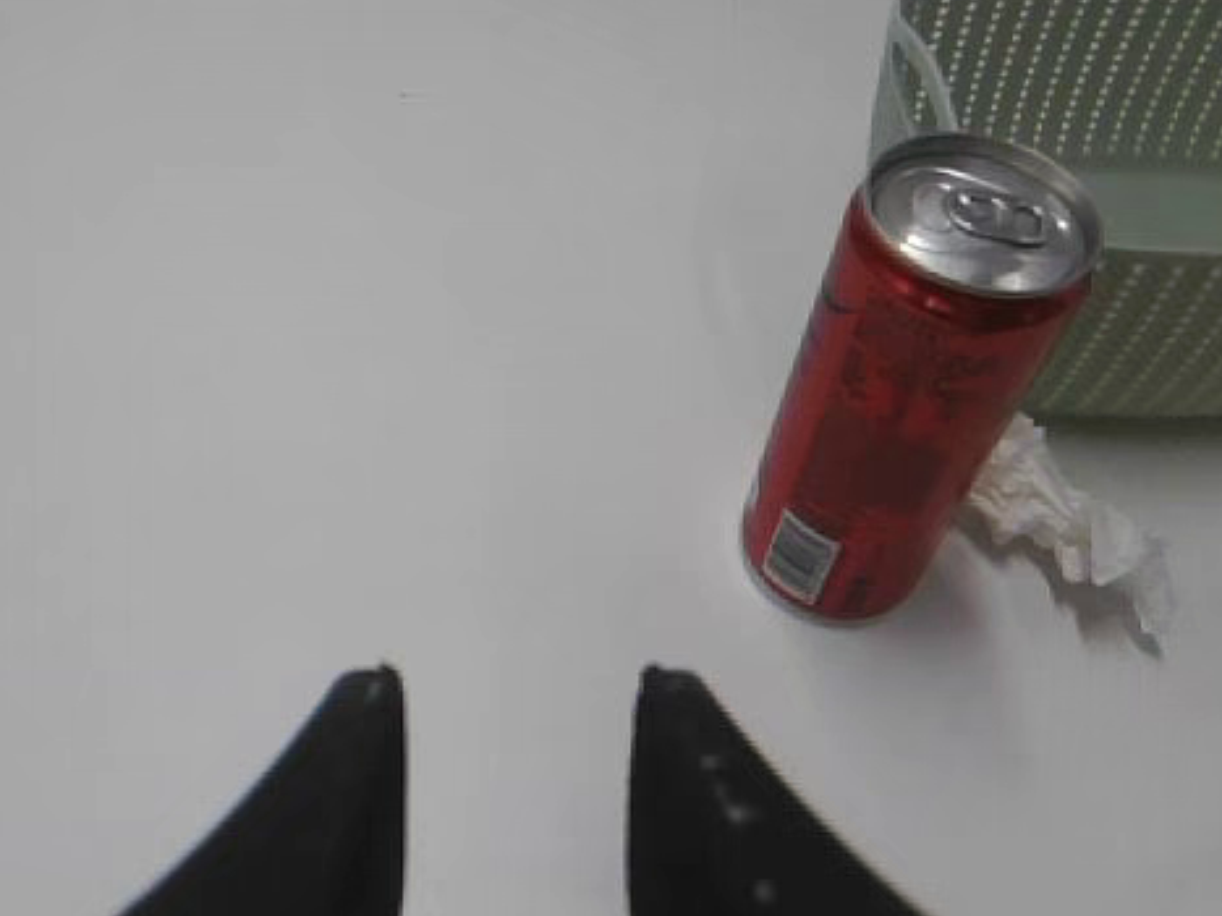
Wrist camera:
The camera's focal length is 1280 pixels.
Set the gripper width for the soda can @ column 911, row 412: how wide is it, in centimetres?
5.2 cm
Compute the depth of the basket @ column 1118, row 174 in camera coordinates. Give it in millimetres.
492 mm
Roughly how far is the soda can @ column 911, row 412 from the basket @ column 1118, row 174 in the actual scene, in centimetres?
25.5 cm
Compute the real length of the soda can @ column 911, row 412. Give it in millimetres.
139 mm
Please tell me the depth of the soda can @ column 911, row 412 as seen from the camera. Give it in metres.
0.301 m
